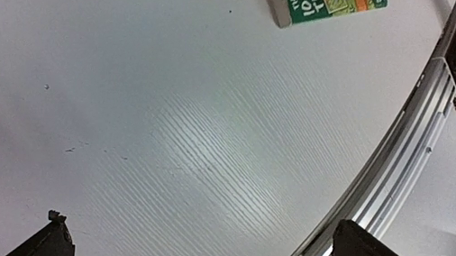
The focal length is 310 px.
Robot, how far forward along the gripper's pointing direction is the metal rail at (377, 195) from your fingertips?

8.4 in

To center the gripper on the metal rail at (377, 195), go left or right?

right

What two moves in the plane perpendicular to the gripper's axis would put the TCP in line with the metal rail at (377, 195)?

9.9 in right; 8.7 in down

